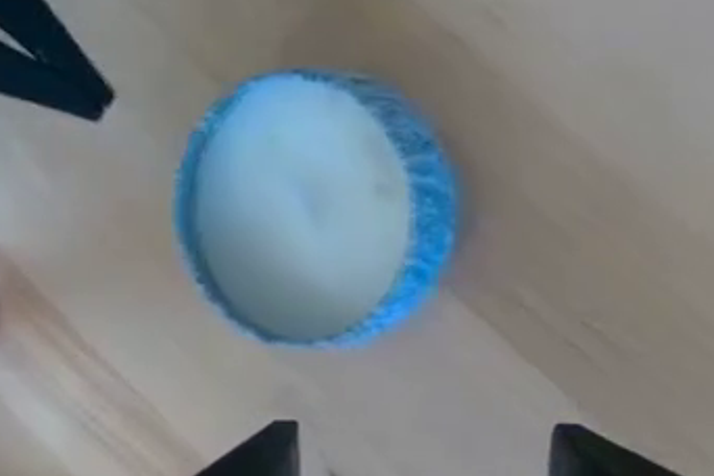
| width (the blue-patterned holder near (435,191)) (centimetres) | 6.4 |
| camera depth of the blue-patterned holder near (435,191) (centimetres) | 14.5 |
